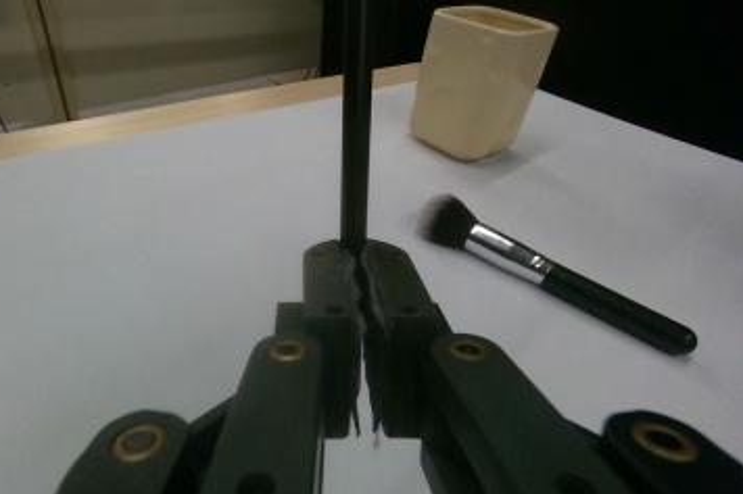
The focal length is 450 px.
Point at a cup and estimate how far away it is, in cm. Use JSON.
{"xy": [489, 44], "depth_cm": 33.5}
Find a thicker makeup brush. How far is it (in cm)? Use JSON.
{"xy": [451, 228], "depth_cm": 29.1}
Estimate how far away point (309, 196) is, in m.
0.33
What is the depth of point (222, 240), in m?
0.28
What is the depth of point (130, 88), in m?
1.46
